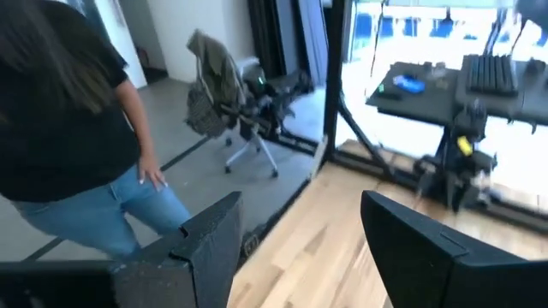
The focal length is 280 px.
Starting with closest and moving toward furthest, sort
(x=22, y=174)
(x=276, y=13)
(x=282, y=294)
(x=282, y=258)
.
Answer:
(x=282, y=294) < (x=282, y=258) < (x=22, y=174) < (x=276, y=13)

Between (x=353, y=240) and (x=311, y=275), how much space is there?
0.149 meters

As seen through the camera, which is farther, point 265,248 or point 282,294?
point 265,248

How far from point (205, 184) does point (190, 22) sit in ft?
7.430

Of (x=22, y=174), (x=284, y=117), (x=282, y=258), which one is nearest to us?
(x=282, y=258)

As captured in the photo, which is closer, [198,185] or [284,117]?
[284,117]

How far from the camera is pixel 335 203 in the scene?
2.718 ft

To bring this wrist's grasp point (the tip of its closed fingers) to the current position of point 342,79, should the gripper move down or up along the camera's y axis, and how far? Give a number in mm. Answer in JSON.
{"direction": "up", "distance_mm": 237}

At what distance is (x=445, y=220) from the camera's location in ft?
2.485

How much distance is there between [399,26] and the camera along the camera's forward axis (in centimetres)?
337.2

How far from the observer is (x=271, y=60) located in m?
3.391

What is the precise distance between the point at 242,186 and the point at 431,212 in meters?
1.524

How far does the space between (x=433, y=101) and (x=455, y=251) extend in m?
1.278

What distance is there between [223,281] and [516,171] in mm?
1136

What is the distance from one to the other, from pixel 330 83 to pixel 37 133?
0.843 metres

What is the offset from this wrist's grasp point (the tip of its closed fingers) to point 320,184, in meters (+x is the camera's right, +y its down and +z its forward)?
(0.124, 0.078, 0.788)

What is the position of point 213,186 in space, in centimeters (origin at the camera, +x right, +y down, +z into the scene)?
(-50.5, 24.4, 214.0)

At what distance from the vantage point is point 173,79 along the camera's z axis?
13.589ft

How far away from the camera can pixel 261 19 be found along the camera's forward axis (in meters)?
3.148

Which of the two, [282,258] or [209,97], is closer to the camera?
[282,258]

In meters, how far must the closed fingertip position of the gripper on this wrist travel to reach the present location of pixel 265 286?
0.595

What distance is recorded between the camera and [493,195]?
0.798m

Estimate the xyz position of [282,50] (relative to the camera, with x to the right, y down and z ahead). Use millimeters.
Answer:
(45, -1199, 3206)

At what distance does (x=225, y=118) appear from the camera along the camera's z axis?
3.074ft

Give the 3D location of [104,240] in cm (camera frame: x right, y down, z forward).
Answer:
(-69.3, 34.2, 108.7)

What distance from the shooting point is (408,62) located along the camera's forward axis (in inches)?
59.82

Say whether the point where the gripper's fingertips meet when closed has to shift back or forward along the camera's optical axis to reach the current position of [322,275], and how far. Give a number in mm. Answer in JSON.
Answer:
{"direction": "forward", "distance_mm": 539}
